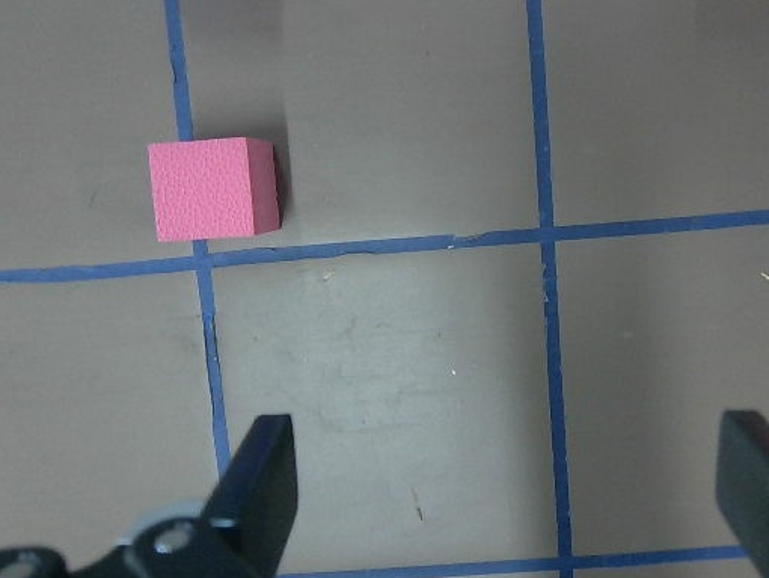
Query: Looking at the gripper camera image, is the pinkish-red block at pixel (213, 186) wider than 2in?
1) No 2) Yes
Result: 2
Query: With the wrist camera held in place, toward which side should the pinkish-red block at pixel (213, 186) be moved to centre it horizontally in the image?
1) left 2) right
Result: 2
